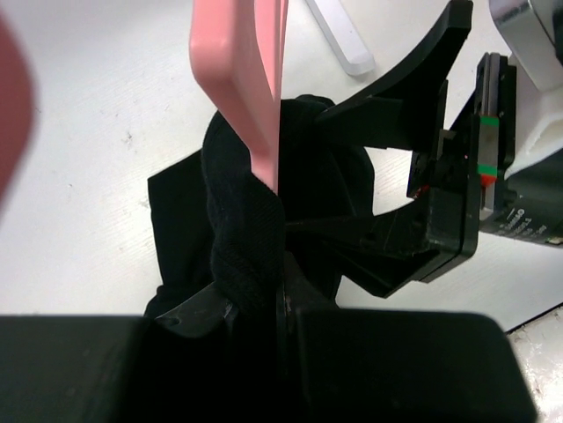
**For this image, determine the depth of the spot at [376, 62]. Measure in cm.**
Approx. 43.0 centimetres

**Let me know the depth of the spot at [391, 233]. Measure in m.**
Approx. 0.151 metres

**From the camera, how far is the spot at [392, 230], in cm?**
Approx. 15.0 centimetres

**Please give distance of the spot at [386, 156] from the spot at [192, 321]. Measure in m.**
Approx. 0.384 metres

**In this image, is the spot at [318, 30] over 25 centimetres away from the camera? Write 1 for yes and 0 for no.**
1

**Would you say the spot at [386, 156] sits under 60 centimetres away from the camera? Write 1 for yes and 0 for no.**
1

